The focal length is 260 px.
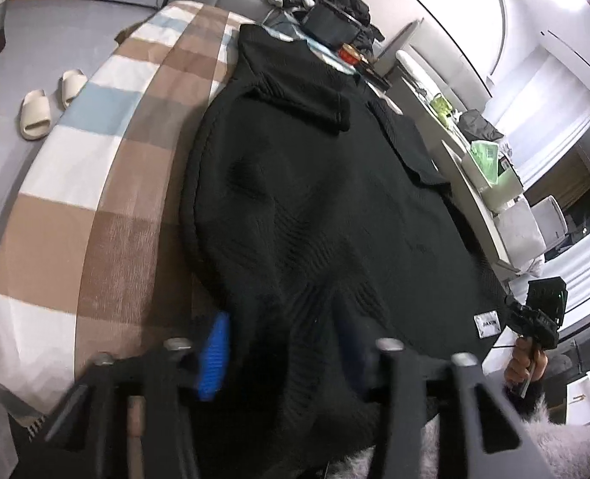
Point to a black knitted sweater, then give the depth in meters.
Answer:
[310,198], 0.263 meters

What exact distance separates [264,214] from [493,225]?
0.760 m

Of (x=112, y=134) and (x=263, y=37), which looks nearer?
(x=112, y=134)

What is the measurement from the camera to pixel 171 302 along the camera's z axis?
0.486 feet

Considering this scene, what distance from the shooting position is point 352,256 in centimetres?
25.1

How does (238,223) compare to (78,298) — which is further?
(238,223)

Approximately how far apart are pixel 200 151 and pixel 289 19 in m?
1.635

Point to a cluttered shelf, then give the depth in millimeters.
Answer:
(480,163), 648 millimeters

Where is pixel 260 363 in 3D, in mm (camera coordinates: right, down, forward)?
(-19, 73, 141)

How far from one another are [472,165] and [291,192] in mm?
695

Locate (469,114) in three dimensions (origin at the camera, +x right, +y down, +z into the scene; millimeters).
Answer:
(2049, -1404, 2294)

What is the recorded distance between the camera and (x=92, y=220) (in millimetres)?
138

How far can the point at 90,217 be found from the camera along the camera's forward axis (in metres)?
0.137

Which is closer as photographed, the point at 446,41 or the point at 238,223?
the point at 238,223

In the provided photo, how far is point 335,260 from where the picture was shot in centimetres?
23.5

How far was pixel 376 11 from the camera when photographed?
197.5 centimetres

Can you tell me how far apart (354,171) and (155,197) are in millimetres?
249

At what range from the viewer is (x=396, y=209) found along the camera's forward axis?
36.3cm

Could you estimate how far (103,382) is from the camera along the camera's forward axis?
0.183ft
